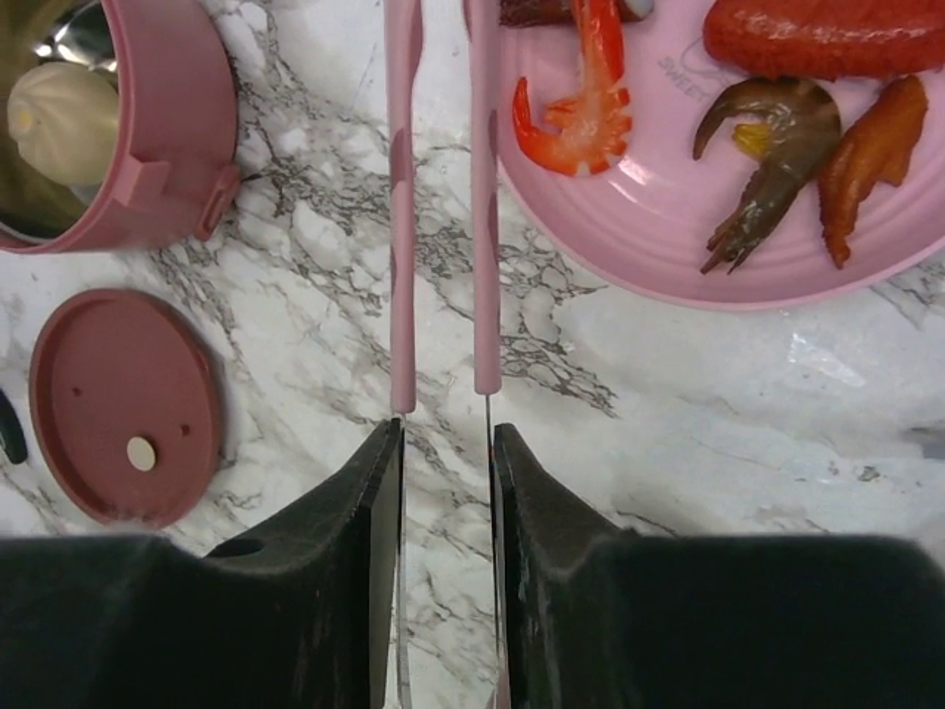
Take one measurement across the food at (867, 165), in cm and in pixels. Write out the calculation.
Actual span ≈ 2.5 cm
Endpoints: (840, 146), (897, 186)
Span in pixels = √((897 - 840)² + (186 - 146)²) = 70 px
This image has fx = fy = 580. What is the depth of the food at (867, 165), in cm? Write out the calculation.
Distance = focal length × actual span / span in pixels = 580 × 2.5 / 70 = 20.7 cm
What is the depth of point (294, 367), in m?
0.308
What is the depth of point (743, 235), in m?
0.214
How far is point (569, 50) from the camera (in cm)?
23.2
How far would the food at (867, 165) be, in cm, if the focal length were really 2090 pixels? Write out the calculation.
Distance = focal length × actual span / span in pixels = 2090 × 2.5 / 70 = 74.6 cm
